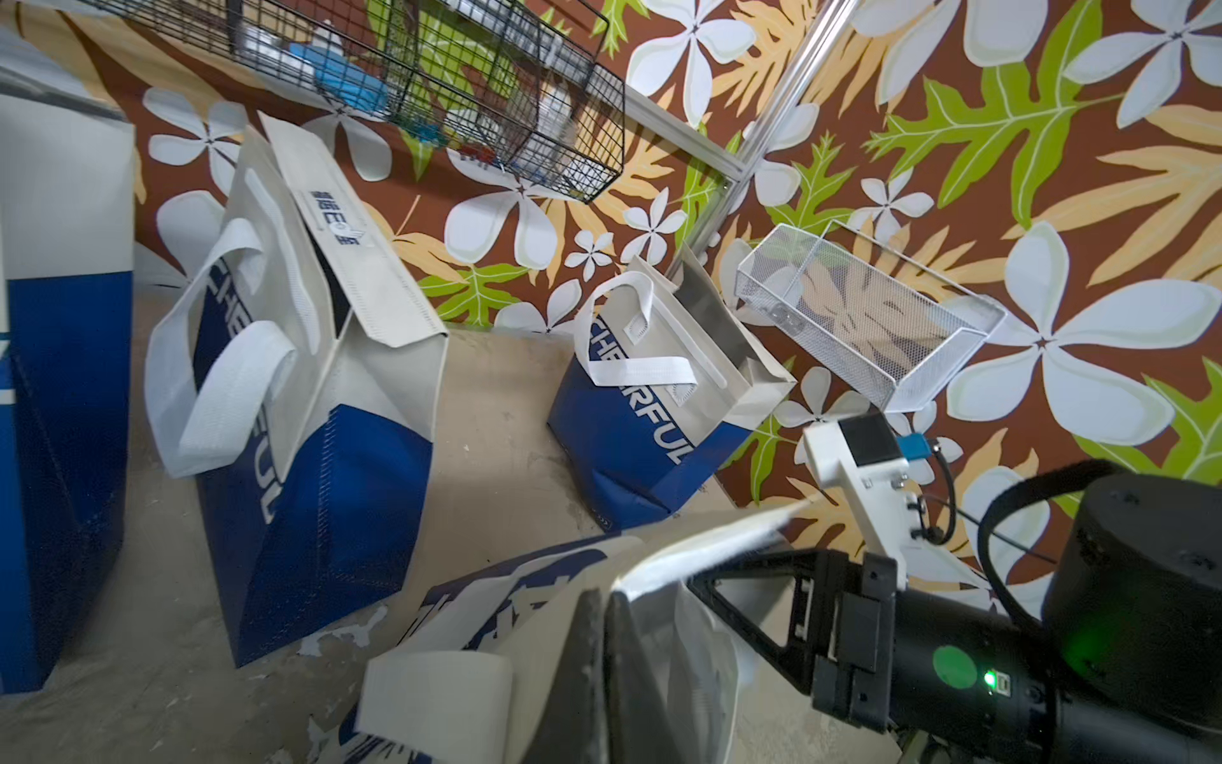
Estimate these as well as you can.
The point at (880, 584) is 296 millimeters above the work surface.
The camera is 397 millimeters above the work surface.
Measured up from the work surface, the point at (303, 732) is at 0 millimeters.
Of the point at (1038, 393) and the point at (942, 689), the point at (1038, 393) is higher.
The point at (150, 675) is 0 millimeters above the work surface.
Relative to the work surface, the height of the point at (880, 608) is 291 millimeters.
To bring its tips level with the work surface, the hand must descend 313 millimeters.
